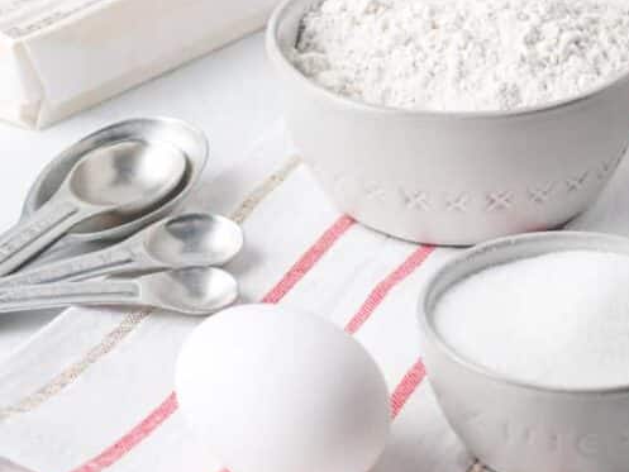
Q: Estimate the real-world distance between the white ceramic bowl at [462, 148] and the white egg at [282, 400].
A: 11.3 cm.
